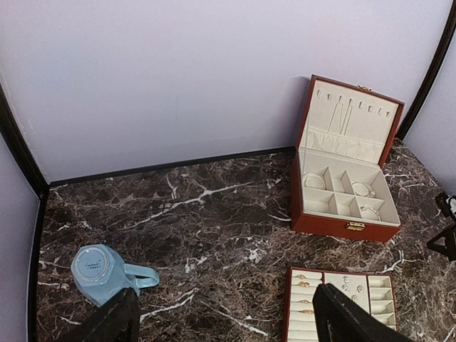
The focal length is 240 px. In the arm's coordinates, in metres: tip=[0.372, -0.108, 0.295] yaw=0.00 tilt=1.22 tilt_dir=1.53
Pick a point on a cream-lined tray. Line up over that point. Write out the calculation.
Cream-lined tray: at (286, 310)
Where the gripper would land: below the image
Error right in the image ≈ 0.120 m
Error up in the image ≈ 0.057 m
Image right, in the arm's axes = (cos(yaw), sin(yaw)) = (cos(0.00), sin(0.00)) = (1.000, 0.000)
Image up, in the arm's axes = (-sin(yaw), cos(yaw)) = (0.000, 1.000)
Move = error right * image right + error up * image up = 0.120 * (1.000, 0.000) + 0.057 * (0.000, 1.000) = (0.120, 0.057) m
New position = tip + move = (0.372, -0.108) + (0.120, 0.057) = (0.492, -0.051) m
Distance to move = sqrt(0.120^2 + 0.057^2) = 0.133 m
Lined up to begin with (within 0.02 m)? 0.133 >= 0.02, so no
